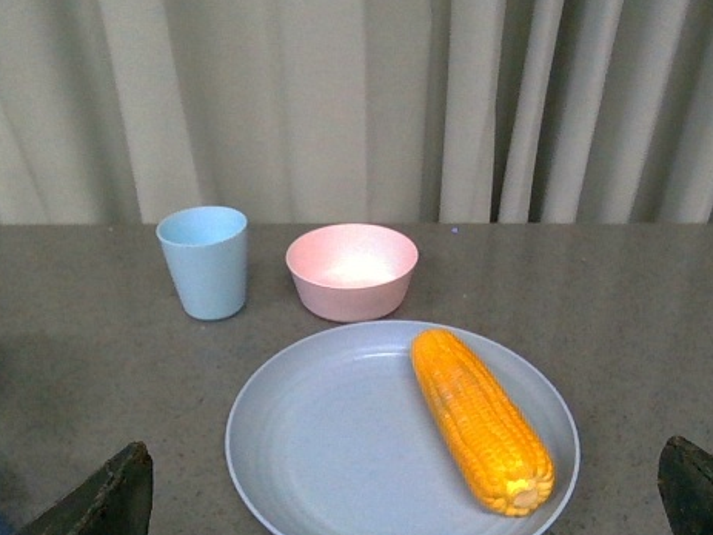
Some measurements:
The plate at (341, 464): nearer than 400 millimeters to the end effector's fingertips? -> Yes.
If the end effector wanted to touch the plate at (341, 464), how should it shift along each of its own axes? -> Left by 2 centimeters, down by 21 centimeters, forward by 22 centimeters.
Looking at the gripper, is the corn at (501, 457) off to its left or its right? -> Right.
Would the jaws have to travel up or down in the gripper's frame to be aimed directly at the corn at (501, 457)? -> Down.
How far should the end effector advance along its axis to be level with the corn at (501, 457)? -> 19 centimeters.
